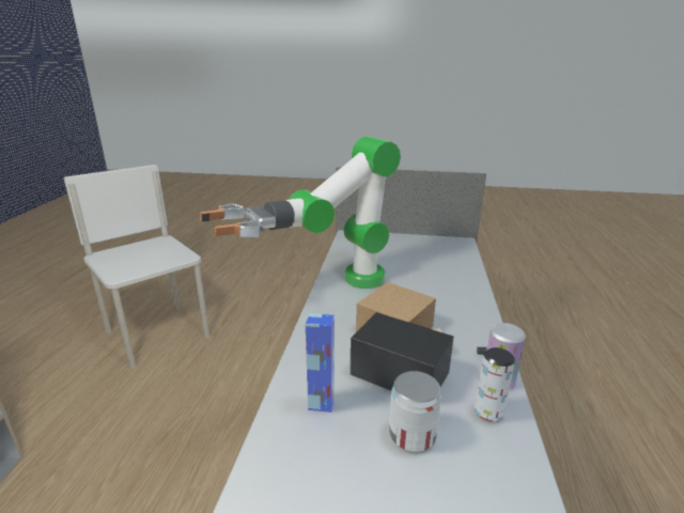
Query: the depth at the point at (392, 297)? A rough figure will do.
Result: That's 106cm.
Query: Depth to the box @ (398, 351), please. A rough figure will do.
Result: It's roughly 84cm from the lens.
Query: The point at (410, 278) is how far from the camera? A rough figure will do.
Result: 133cm from the camera.
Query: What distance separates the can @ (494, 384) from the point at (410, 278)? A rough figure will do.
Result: They're about 59cm apart.
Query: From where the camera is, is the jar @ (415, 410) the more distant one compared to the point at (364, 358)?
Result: no
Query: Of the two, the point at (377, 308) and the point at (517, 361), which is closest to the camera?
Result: The closer one is the point at (517, 361).
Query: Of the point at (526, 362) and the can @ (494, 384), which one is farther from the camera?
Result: It's the point at (526, 362).
